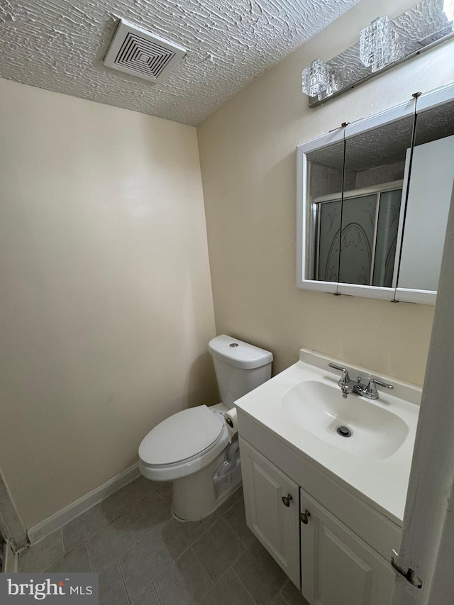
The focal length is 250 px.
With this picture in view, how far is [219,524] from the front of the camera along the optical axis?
4.33ft

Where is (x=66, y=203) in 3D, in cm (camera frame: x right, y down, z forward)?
(-77, -47, 117)

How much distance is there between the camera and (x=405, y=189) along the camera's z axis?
31.8 inches

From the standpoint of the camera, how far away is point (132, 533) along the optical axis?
1.30m

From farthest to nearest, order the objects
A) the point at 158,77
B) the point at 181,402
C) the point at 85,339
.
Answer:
the point at 181,402 → the point at 85,339 → the point at 158,77

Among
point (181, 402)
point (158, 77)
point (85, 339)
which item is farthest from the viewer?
point (181, 402)

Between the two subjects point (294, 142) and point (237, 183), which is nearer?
point (294, 142)

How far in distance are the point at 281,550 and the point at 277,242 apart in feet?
4.31

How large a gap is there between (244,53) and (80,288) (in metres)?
1.26

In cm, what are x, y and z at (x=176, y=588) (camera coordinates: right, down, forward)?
(-22, 126, 108)

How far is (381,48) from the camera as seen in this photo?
76 centimetres

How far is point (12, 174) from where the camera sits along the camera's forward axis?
3.42 feet

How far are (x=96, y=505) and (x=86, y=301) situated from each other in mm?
1242

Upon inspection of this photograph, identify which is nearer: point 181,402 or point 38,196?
point 38,196

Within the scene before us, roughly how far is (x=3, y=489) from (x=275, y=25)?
2.27 m

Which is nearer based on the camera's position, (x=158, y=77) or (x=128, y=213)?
(x=158, y=77)

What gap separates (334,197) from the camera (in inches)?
38.5

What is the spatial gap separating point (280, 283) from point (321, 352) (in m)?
0.39

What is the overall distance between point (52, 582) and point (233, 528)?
2.72 feet

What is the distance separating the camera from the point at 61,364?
1.26 m

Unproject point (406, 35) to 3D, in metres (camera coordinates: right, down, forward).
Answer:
(0.53, -0.79, 0.73)

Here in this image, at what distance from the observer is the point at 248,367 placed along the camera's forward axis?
133cm

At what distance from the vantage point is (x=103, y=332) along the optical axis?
4.46ft
